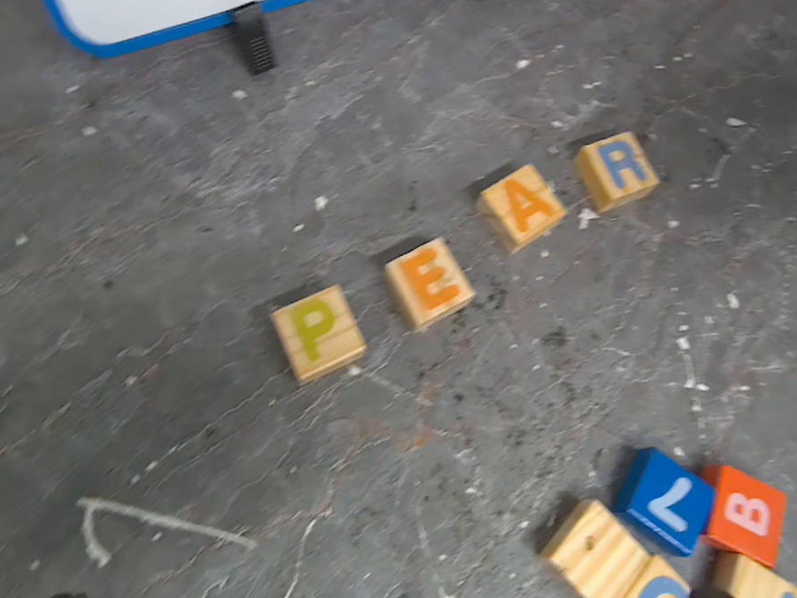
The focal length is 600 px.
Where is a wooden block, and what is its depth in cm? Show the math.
Position in the image: (317, 326)
Opposite edges: (303, 298), (335, 369)
Size in the image = sqrt((335 - 303)^2 + (369 - 298)^2) = 78 px
True size ≈ 3.1 cm
Depth = focal length * true size / size in the image = 600 * 3.1 / 78 = 23.8 cm
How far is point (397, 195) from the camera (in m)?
0.294
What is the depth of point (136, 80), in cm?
29.7
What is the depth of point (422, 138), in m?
0.307
